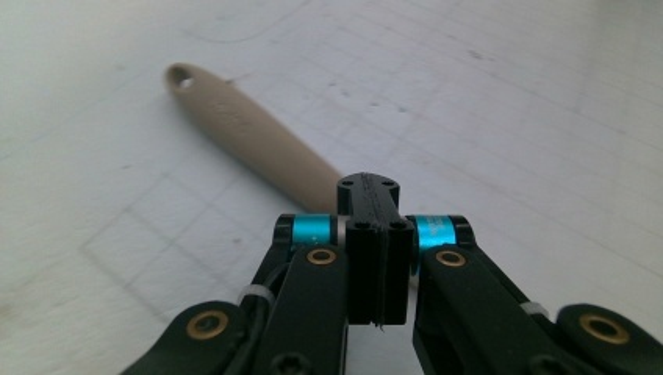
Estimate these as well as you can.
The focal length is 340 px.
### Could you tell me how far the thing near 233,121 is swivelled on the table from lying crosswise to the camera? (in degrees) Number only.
43

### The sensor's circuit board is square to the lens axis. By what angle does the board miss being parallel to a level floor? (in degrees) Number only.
33

